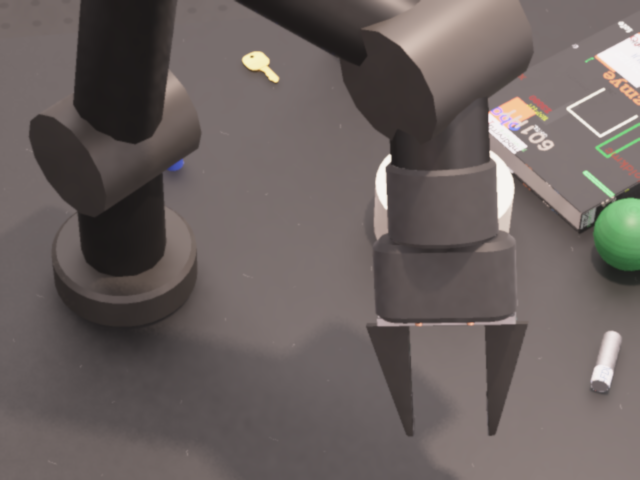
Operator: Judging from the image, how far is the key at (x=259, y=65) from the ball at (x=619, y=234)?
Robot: about 37 cm
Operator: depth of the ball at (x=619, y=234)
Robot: about 163 cm
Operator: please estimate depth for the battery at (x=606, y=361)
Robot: about 159 cm
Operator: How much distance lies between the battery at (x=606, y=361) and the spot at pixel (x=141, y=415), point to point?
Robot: about 35 cm
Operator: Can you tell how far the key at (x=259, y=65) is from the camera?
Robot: about 182 cm
